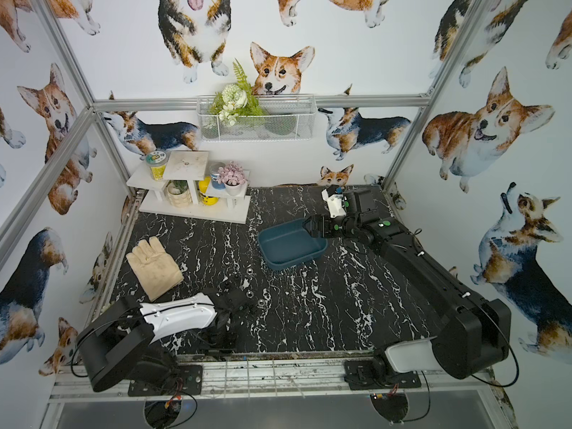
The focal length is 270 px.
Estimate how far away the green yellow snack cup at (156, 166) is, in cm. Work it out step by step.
Opposite edges: (156, 150), (156, 181)
True size ~ 11.8 cm
Apparent size = 181 - 150 = 31 px
Distance = focal length * true size / apparent size = 270 * 11.8 / 31 = 102.8 cm
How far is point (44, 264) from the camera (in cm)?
71.7
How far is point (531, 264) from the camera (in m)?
0.64
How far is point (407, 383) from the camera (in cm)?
74.2
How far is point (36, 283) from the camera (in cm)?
69.1
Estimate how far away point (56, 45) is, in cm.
77.8
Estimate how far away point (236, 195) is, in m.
0.99
